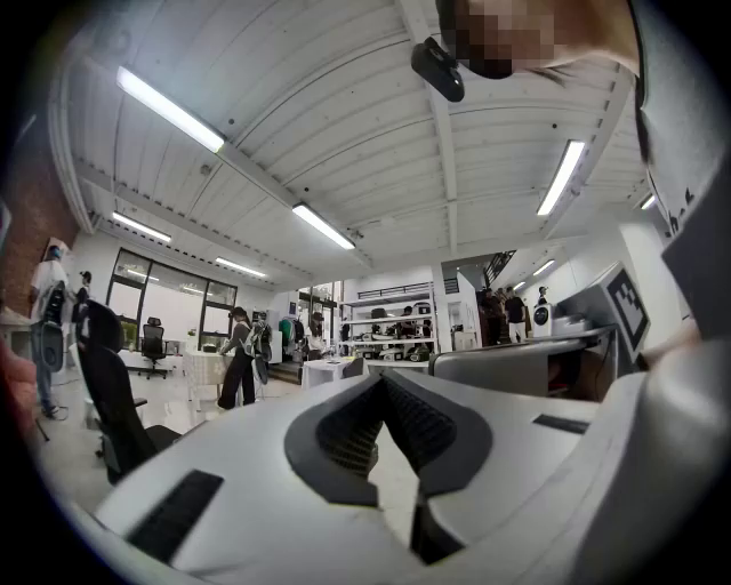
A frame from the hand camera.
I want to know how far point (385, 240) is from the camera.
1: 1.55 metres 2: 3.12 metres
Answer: 2
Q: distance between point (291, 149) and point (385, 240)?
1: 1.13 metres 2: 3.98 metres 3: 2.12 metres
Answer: 3
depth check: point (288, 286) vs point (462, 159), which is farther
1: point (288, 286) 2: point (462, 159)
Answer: 1
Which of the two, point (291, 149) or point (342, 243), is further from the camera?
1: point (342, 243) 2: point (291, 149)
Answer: 1
